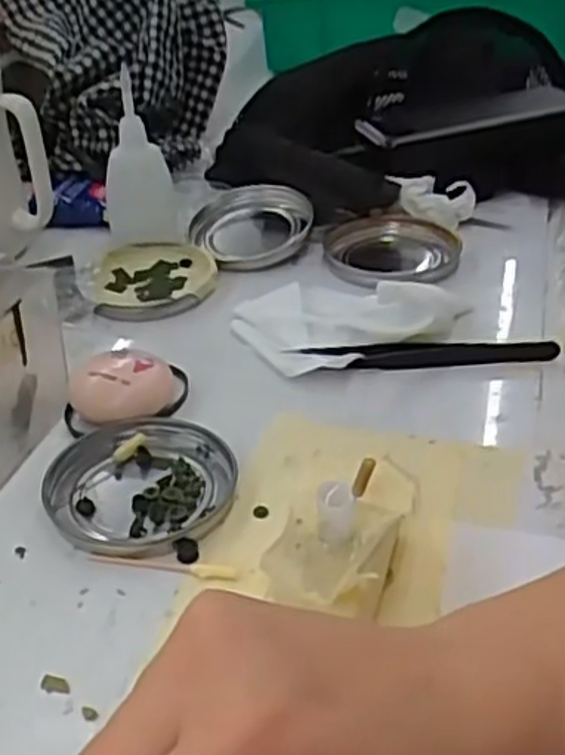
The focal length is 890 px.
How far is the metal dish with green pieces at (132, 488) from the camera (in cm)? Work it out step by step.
Edge pixels: (41, 484), (237, 484)
Real size ~ 8.2 cm
Size in the image = 237 - 41 = 196 px
Depth = focal length * real size / size in the image = 890 * 8.2 / 196 = 37.2 cm
